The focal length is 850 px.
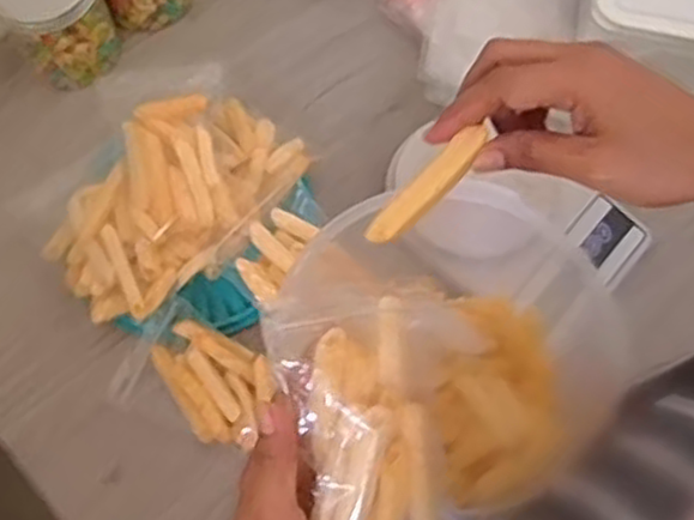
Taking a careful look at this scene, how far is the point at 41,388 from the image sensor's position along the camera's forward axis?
0.682 m

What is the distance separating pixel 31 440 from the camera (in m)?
0.668

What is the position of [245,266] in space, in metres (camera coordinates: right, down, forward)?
(-0.078, 0.005, 0.656)

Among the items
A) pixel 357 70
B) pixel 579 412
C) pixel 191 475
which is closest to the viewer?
pixel 579 412

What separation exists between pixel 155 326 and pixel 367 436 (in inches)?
12.48

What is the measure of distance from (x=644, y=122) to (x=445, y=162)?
0.092 metres

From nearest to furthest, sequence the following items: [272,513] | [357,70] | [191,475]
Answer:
[272,513], [191,475], [357,70]

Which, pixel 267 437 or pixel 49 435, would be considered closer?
pixel 267 437

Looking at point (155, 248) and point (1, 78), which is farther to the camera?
point (1, 78)

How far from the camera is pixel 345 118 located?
78.5cm

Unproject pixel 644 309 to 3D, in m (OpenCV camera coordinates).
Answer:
(0.246, 0.041, 0.697)

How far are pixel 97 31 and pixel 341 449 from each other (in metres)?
0.491

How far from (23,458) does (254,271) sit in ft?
0.754

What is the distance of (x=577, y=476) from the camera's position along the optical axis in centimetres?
58.4

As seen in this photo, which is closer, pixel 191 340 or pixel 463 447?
pixel 463 447

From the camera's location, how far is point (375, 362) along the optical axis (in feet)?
1.408

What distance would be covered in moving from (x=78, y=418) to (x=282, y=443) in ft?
1.081

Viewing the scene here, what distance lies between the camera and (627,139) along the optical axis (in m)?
0.374

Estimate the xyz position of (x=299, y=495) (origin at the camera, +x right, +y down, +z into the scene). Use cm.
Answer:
(-2.3, 11.4, 41.4)

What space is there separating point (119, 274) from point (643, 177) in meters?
0.425

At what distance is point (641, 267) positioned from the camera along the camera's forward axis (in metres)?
0.697

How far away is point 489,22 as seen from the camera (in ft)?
2.531

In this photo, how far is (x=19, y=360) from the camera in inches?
27.25
